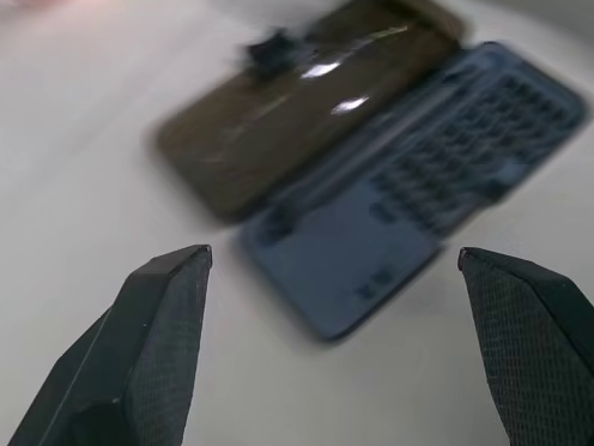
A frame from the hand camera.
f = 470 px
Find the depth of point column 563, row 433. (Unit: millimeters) 66
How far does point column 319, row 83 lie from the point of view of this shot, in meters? 0.292
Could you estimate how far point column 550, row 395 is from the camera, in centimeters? 6.9
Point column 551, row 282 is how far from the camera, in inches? 3.0
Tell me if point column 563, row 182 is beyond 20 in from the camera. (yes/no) no
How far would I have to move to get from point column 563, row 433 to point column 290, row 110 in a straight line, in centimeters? 24.4
